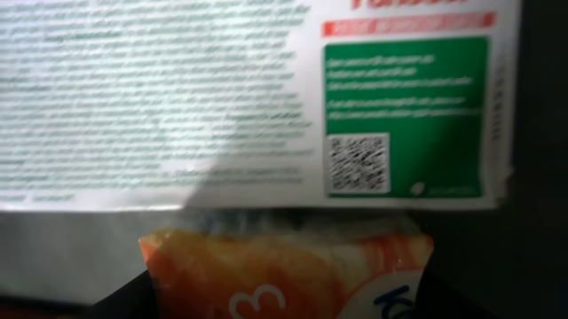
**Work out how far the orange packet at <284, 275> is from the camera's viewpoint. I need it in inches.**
I'd say 2.6 in.

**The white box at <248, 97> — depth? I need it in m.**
The camera is 0.077 m from the white box at <248, 97>.

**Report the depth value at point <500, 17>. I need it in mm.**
It's 68 mm away.

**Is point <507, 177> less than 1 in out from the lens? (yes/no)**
No.

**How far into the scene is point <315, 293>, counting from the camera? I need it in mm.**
Point <315, 293> sits about 65 mm away.

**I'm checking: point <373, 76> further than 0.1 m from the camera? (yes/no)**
No.

